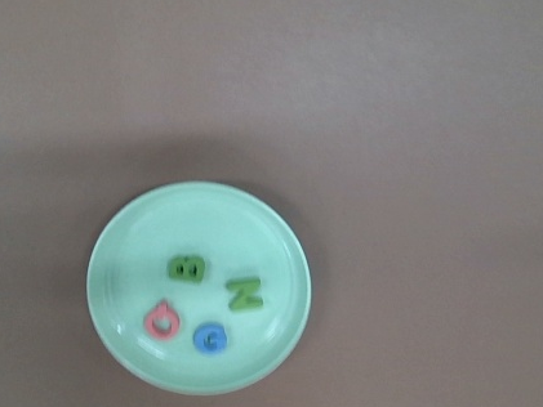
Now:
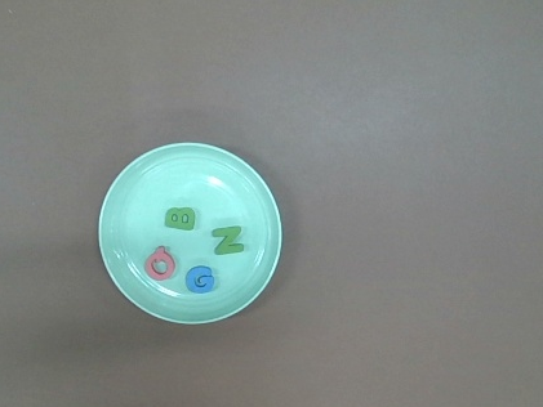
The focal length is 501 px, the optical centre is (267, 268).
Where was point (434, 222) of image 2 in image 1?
[490, 269]
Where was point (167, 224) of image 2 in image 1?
[170, 275]
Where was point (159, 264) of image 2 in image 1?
[160, 322]
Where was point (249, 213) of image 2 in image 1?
[270, 261]
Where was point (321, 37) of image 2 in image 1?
[365, 44]
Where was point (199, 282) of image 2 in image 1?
[209, 342]
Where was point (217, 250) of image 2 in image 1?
[231, 305]
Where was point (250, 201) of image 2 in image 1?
[272, 248]
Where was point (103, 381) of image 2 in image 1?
out of view
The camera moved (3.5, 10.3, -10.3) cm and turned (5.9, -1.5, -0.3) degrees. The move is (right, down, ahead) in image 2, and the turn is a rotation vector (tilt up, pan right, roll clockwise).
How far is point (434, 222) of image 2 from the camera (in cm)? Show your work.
Same point in image 1: (490, 269)
Lens distortion: small
With the camera's turn undone = (490, 269) rotated by (-5.9, 1.5, 0.3) degrees = (507, 322)
Shift in y = 322 - 222 = 100 px
Pixels from centre = 322 - 268 = 54 px
Depth = (focal length × move down - pixels from centre × move ahead) / shift = (501 × 10.3 - 54 × (-10.3)) / 100 = (5160.3 - (-556.2)) / 100 = 5716.5 / 100 = 57.2 cm
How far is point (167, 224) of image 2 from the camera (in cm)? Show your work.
Same point in image 1: (170, 275)
Lens distortion: small
With the camera's turn undone = (170, 275) rotated by (-5.9, 1.5, 0.3) degrees = (183, 326)
Shift in y = 326 - 224 = 102 px
Pixels from centre = 326 - 268 = 58 px
Depth = (focal length × move down - pixels from centre × move ahead) / shift = (501 × 10.3 - 58 × (-10.3)) / 102 = (5160.3 - (-597.4)) / 102 = 5757.7 / 102 = 56.4 cm
